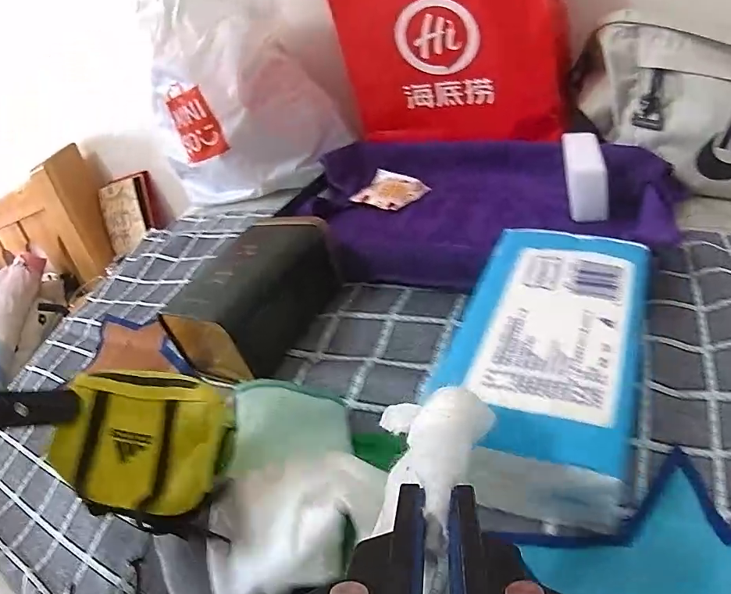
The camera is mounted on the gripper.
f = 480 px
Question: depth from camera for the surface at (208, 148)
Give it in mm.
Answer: ~536 millimeters.

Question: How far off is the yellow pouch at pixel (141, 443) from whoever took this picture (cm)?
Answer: ~21.7 centimeters.

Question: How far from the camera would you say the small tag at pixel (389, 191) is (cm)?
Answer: ~48.4 centimeters.

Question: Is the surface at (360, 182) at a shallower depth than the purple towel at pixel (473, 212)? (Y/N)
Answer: N.

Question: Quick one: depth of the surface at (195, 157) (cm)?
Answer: ~55.8 centimeters.

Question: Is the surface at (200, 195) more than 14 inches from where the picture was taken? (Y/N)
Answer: Y.

